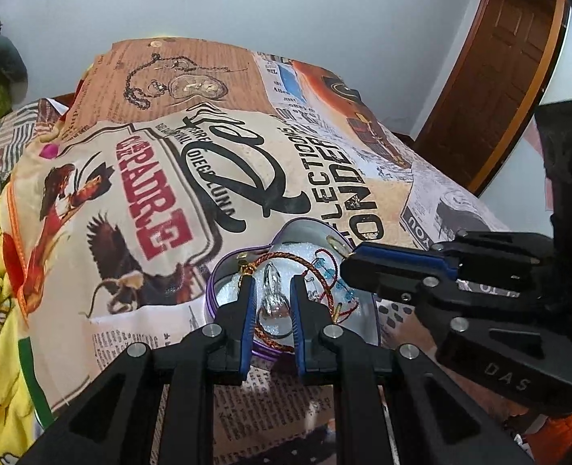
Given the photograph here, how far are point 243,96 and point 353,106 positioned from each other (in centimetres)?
32.3

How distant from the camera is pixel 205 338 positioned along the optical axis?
0.07 metres

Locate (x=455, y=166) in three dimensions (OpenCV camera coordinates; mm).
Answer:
(1380, -509, 1615)

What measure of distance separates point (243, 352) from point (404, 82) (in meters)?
2.13

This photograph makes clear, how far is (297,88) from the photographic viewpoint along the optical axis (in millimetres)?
557

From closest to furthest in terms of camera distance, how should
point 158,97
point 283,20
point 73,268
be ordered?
point 73,268 → point 158,97 → point 283,20

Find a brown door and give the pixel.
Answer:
(497, 77)

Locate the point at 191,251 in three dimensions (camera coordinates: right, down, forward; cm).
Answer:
(-6.5, 1.3, 16.3)

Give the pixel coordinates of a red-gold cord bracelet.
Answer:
(287, 260)

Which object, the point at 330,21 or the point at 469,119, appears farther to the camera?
the point at 469,119

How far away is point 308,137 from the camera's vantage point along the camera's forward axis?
0.29 meters

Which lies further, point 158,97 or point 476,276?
point 158,97

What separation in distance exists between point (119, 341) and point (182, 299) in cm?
5.5

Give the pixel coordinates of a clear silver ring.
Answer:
(274, 304)

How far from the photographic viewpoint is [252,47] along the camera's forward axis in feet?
3.52

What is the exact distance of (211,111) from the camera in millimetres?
301

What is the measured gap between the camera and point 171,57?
43.0 centimetres

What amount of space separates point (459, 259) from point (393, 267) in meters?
0.05

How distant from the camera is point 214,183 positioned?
19.2 cm

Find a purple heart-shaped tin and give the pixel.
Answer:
[212,283]

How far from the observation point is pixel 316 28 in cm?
106.1
